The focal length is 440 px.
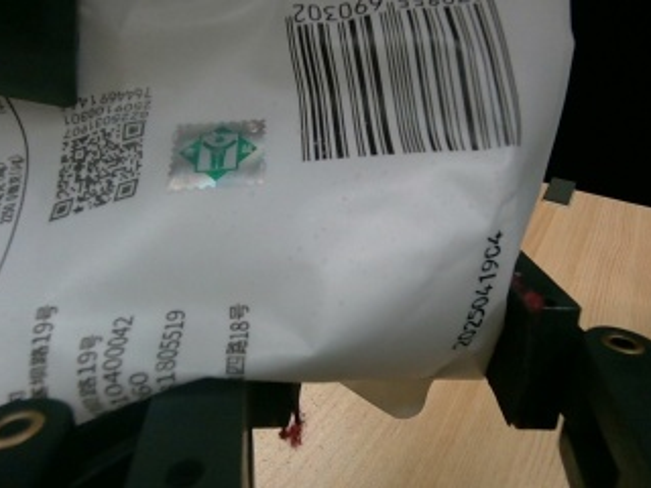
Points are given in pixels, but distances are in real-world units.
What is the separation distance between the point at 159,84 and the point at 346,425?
0.170 meters

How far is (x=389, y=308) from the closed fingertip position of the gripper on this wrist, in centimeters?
5.5

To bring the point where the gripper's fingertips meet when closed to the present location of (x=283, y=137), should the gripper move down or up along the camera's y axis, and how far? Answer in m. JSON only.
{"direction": "up", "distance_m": 0.021}

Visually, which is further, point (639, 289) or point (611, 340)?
point (639, 289)

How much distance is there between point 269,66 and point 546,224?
0.321 metres

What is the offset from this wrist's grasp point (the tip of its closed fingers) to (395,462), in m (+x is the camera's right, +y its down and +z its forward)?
(0.014, 0.083, 0.067)

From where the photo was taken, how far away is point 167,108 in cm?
6.3

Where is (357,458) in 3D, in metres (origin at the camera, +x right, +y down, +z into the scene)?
(0.013, 0.089, 0.181)

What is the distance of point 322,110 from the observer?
0.061m

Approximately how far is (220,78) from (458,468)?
17.6 centimetres

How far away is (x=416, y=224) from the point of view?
0.188 feet

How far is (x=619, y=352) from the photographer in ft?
0.211

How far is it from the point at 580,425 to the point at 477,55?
0.058m

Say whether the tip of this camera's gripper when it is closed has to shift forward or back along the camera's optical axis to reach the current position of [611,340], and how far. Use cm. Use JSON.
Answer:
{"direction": "back", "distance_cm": 4.5}

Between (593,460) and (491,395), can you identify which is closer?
(593,460)

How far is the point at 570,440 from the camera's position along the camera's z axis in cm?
6.9

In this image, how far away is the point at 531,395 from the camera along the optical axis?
6.9 centimetres

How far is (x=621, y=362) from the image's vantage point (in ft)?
0.205

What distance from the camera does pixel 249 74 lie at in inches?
2.44

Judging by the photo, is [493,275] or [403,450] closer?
[493,275]

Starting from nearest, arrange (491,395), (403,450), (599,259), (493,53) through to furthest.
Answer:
1. (493,53)
2. (403,450)
3. (491,395)
4. (599,259)

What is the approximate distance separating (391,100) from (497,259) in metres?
0.026

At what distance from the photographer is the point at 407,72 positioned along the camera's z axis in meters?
0.059

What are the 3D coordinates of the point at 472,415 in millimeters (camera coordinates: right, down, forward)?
(67, 78, 196)

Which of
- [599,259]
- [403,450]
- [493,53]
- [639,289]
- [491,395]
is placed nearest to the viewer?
[493,53]

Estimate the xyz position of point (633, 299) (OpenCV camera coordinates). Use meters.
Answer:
(0.188, 0.034, 0.259)
